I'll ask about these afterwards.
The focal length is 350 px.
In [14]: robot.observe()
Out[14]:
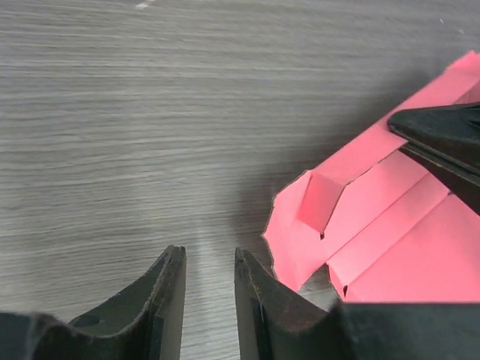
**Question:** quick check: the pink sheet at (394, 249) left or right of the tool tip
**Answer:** right

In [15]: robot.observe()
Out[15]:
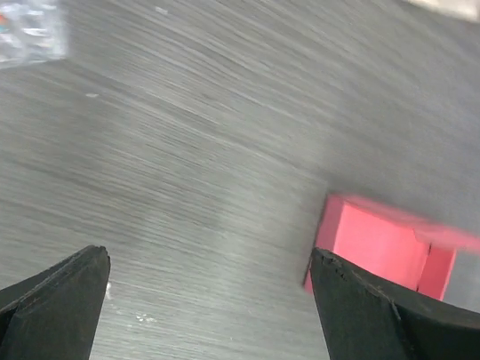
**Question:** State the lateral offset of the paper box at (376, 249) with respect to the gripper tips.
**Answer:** 14.3 centimetres to the right

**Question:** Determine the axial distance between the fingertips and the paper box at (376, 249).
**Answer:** 8.8 centimetres

